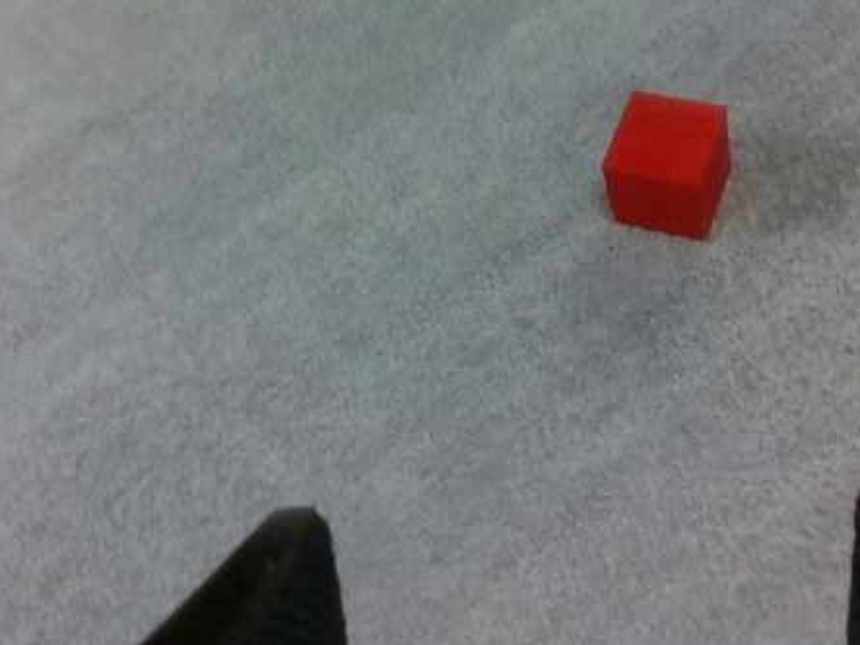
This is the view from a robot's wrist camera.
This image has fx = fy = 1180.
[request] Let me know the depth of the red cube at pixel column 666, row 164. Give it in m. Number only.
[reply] 0.444
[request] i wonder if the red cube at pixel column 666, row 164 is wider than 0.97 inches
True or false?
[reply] true
